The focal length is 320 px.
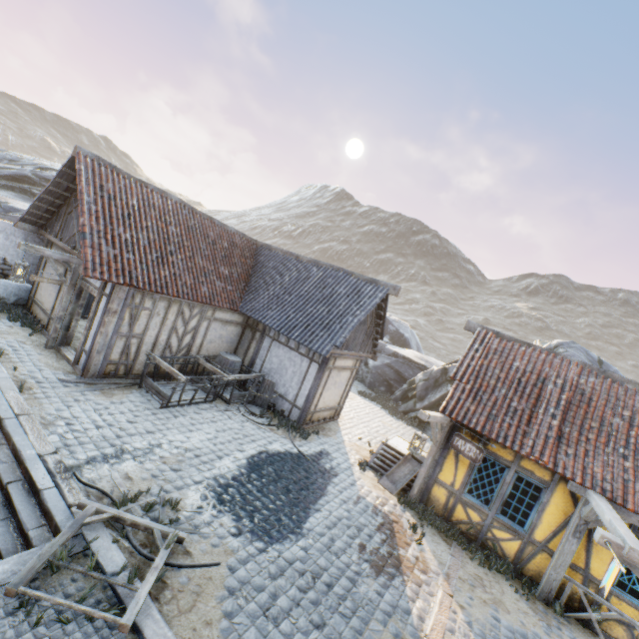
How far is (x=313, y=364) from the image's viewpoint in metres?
11.6

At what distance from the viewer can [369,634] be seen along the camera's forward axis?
510 centimetres

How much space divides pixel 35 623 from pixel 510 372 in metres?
11.1

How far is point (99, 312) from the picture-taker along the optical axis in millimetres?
9156

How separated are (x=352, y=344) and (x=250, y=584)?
844 centimetres

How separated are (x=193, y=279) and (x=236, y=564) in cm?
849

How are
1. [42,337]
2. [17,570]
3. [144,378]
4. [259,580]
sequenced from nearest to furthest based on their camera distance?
[17,570], [259,580], [144,378], [42,337]

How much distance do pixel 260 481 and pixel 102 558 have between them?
142 inches

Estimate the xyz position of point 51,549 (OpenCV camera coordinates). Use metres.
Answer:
(-3.59, 3.08, 4.28)

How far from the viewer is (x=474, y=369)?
996 centimetres

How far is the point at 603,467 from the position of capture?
7.68 meters

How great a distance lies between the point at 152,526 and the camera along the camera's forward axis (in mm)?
5207

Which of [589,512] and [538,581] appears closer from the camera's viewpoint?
[589,512]

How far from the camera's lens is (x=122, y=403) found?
8602 millimetres

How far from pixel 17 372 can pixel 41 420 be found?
7.55 ft

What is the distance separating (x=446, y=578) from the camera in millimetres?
7020

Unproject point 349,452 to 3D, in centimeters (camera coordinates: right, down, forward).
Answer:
(107, 469, 1123)

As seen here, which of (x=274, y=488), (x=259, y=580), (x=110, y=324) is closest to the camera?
(x=259, y=580)

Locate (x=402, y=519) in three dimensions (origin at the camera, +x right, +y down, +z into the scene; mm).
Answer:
(2232, 5360, 8555)

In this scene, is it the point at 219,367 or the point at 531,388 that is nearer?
the point at 531,388

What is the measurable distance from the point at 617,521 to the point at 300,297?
10.2 meters

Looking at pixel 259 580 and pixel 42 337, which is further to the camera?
pixel 42 337

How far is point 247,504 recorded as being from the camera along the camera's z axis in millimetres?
6805
